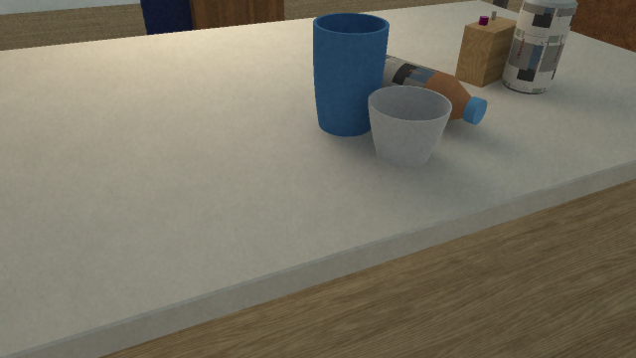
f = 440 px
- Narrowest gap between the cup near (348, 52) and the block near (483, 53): 7.3 inches
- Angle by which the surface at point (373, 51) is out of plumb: 1 deg
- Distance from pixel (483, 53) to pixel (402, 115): 8.1 inches
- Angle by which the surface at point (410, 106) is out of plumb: 12 deg
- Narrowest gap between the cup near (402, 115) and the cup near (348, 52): 0.4 inches
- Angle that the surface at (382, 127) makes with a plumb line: 11 deg
